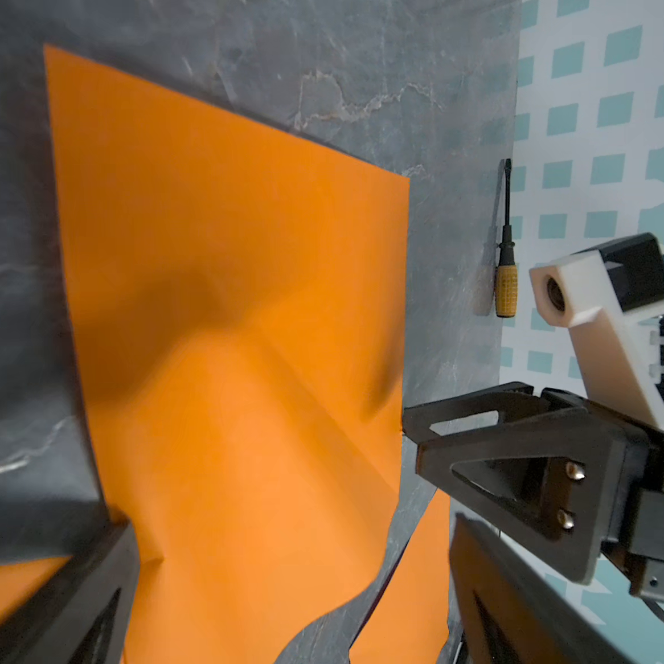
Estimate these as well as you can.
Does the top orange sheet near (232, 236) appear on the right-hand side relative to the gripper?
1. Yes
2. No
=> 2
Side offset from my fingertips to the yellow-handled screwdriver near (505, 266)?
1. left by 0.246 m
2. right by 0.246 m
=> 2
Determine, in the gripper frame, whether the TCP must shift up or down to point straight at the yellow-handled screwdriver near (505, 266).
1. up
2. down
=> 2
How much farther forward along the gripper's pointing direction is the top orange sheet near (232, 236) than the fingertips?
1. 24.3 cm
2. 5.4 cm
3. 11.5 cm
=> 2
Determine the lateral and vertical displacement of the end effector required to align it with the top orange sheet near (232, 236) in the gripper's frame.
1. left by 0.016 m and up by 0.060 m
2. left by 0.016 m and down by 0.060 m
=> 1
